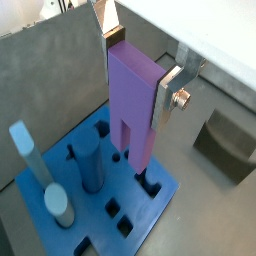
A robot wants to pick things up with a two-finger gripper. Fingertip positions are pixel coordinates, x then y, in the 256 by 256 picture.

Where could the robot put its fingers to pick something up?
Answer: [[69, 163], [107, 148]]

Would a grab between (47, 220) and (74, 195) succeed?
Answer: Yes

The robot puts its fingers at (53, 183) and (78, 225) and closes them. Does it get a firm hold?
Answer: Yes

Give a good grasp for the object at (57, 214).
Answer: [[46, 221], [75, 194]]

